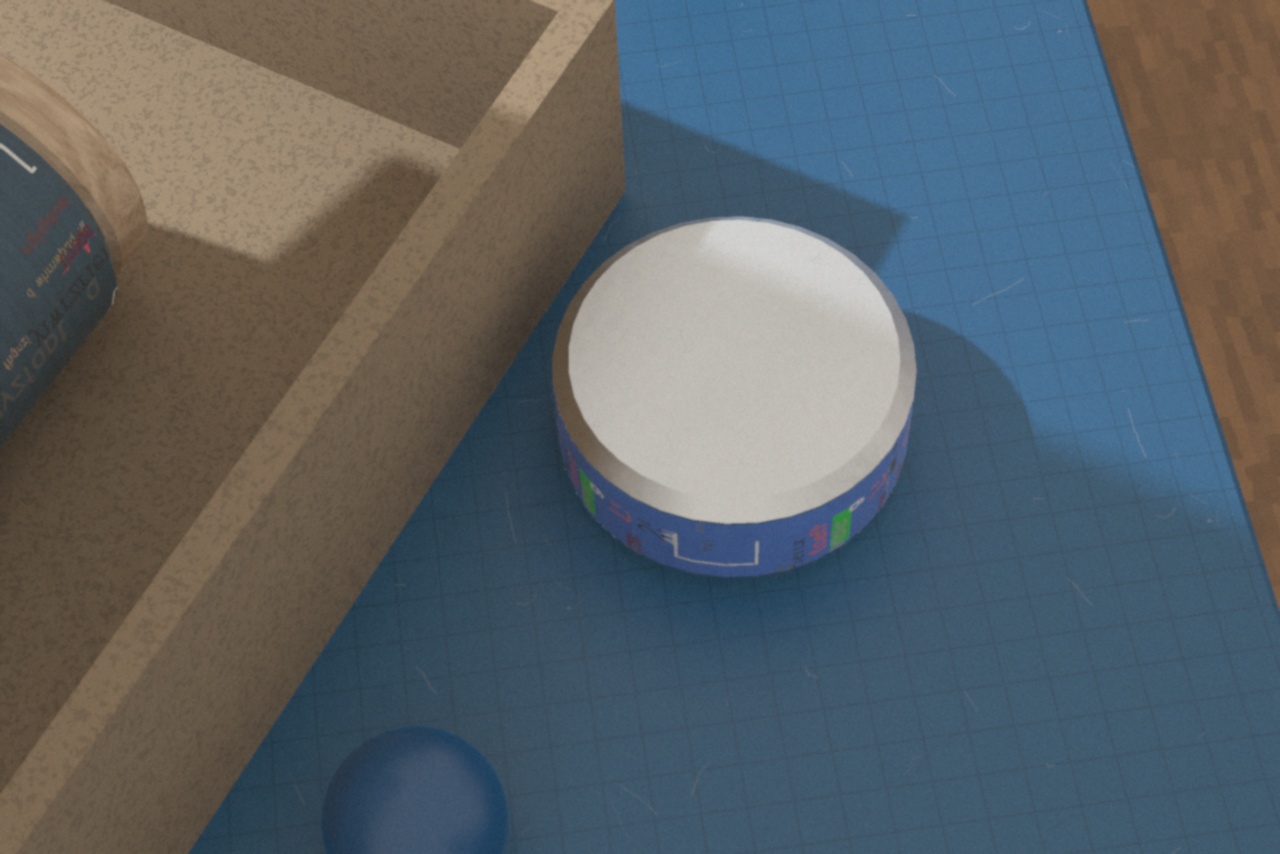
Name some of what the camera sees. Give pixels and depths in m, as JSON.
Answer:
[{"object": "ball", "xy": [415, 797], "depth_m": 0.468}]

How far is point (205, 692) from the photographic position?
477 millimetres

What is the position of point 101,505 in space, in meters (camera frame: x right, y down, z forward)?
(-0.130, 0.019, 0.547)

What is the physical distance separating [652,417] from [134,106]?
0.613 ft

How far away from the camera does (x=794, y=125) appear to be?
0.605 m

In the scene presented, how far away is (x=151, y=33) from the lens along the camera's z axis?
624 mm

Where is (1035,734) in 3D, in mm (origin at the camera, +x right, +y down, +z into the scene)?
(90, 70, 513)

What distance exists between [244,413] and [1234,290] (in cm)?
120.7

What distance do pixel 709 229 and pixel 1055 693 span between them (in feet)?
0.447

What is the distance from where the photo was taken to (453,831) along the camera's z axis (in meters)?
0.468

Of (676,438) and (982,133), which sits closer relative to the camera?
(676,438)

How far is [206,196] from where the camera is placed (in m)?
0.594

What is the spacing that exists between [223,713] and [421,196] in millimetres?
163

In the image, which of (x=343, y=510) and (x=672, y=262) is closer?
(x=343, y=510)

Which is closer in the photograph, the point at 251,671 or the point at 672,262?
the point at 251,671

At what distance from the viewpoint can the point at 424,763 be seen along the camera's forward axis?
18.59 inches

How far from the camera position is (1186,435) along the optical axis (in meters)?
0.553

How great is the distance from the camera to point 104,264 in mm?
530
